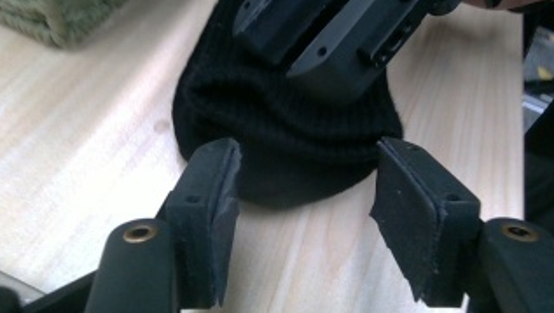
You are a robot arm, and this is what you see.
- I'm trying to tell which is farther from the camera, pixel (173,42) or pixel (34,238). Answer in a sentence.
- The farther one is pixel (173,42).
- I'd like the distance from the camera to the black knitted cloth located at (285,135). Tell me briefly.
- About 4.8 inches from the camera.
- Please identify which of pixel (238,277) and pixel (507,226) is nearest the camera. Answer in a sentence.
- Pretty sure it's pixel (507,226).
- Which is closer: pixel (156,222), pixel (23,263)? Answer in a sentence.
- Pixel (156,222) is closer.
